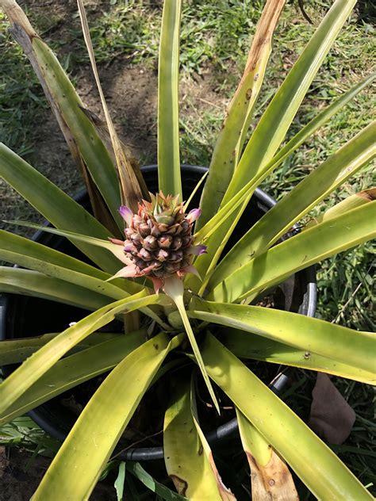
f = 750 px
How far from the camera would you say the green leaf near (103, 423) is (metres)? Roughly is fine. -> about 0.76 metres
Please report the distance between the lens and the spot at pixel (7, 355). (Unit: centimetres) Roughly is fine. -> about 85 centimetres
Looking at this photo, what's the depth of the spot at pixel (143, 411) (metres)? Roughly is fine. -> about 0.95 metres
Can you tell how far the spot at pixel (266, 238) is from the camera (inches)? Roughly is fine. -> about 35 inches
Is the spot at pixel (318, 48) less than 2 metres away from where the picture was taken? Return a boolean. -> true
